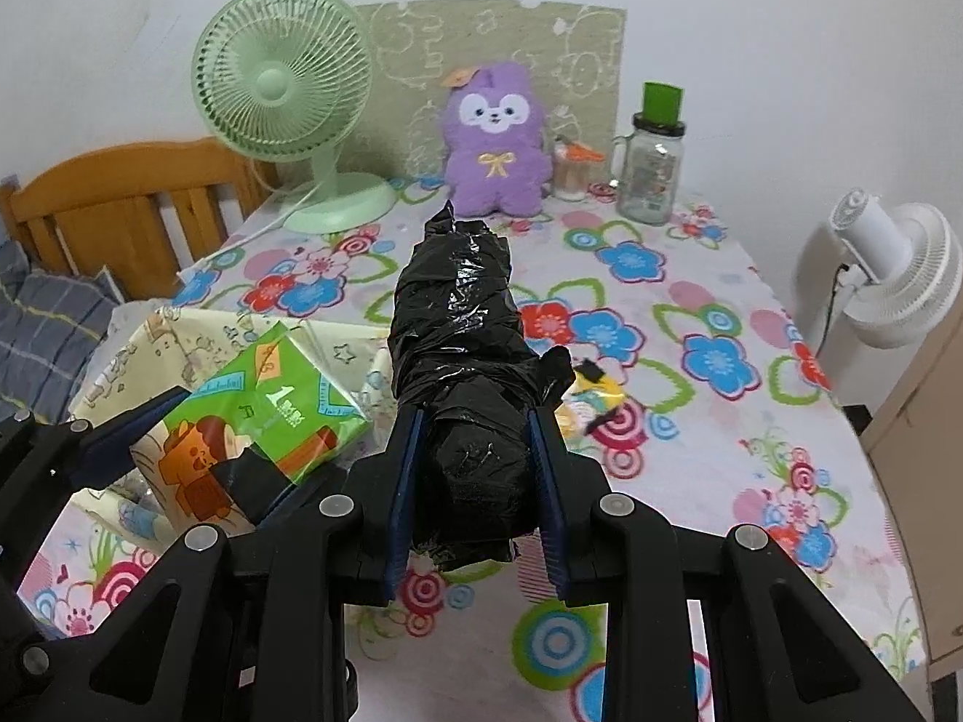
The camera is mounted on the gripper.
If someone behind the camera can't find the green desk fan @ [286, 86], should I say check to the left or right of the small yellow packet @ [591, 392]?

left

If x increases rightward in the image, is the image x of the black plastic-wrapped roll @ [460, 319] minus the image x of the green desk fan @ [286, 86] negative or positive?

positive

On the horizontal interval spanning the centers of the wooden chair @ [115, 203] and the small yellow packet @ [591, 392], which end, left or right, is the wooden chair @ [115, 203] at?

left

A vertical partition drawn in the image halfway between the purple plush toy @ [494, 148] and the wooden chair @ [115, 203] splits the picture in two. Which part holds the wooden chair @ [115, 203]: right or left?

left

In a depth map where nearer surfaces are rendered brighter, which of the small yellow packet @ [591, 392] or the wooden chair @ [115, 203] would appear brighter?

the small yellow packet

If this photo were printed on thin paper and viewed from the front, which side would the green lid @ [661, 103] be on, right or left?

right

